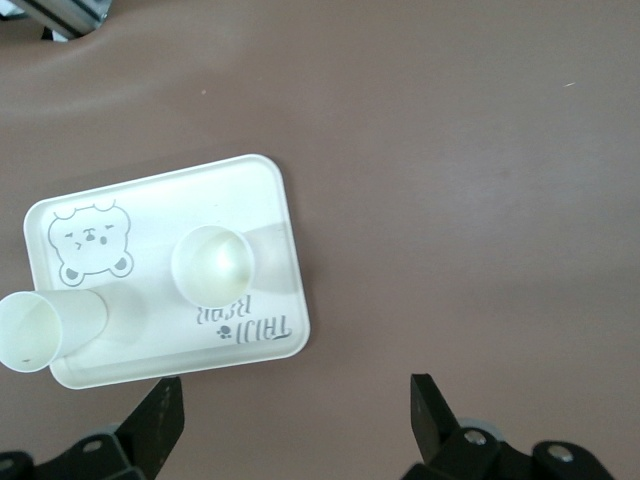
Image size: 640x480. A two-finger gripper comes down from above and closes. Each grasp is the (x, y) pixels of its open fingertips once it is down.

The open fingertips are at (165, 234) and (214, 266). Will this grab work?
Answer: Yes

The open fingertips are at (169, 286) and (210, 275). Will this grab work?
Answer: Yes

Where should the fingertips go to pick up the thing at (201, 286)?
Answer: [[170, 258], [208, 272]]

